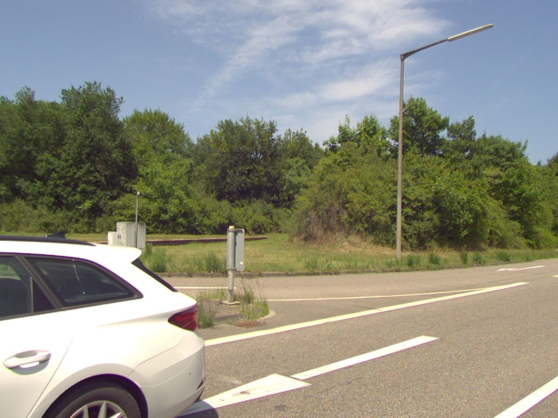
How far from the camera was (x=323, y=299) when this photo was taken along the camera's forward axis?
10544mm

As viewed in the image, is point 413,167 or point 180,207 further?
point 180,207

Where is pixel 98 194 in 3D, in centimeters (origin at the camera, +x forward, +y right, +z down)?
(4032, -1569, -126)

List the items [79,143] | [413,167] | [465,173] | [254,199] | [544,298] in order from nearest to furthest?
[544,298] < [465,173] < [413,167] < [79,143] < [254,199]

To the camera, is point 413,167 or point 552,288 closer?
point 552,288

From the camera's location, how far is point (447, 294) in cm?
1191

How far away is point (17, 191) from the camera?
41.1 metres

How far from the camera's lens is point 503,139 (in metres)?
41.2

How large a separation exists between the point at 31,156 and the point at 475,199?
3706cm

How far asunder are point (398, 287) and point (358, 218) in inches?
576

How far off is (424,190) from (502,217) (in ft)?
37.1

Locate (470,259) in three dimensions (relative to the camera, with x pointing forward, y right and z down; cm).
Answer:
(2354, 900, 234)

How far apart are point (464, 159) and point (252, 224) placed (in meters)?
22.2

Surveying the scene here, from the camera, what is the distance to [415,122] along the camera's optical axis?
3487 centimetres

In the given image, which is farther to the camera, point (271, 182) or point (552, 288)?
point (271, 182)

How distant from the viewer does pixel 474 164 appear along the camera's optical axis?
107 feet

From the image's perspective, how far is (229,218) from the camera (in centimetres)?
4646

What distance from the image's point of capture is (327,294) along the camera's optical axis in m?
11.3

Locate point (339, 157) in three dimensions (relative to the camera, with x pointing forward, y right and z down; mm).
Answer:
(31808, 3866, -3200)

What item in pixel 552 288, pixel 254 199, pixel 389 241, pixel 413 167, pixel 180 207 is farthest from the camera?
pixel 254 199

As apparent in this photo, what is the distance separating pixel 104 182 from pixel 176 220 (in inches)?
282

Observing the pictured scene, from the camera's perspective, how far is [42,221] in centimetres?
3772

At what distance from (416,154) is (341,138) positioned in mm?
5400
